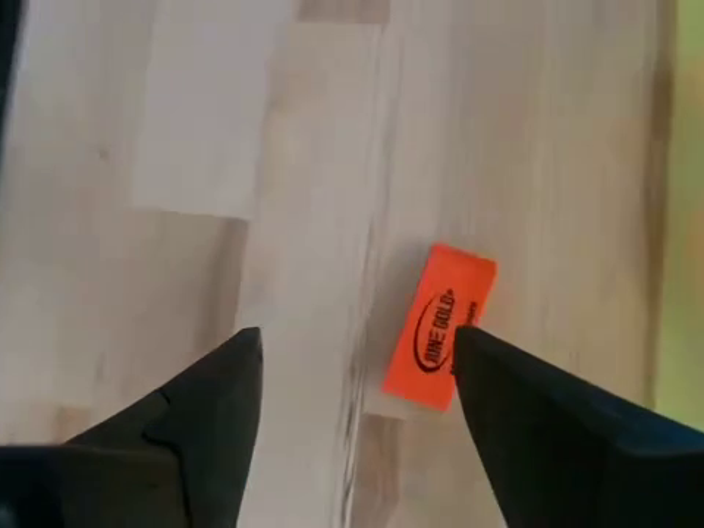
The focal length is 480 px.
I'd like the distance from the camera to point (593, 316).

~14.4 centimetres

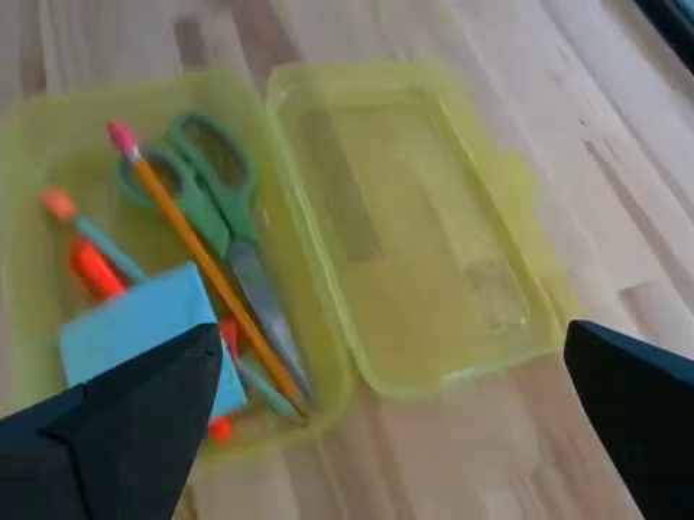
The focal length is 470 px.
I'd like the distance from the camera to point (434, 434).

~24.6 centimetres

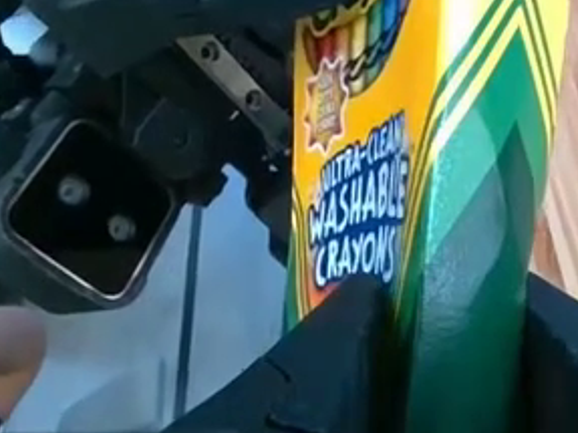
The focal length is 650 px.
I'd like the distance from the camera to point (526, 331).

~8.6 centimetres

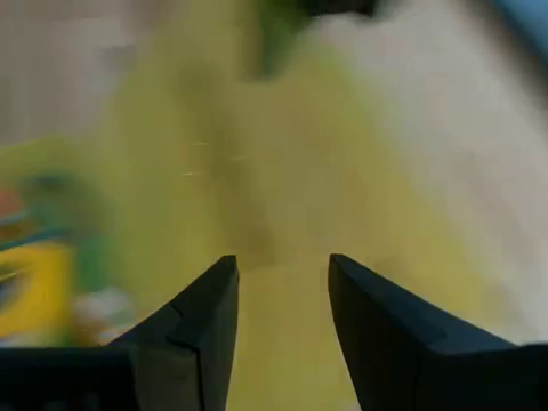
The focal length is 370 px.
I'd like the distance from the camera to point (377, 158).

~32.2 centimetres

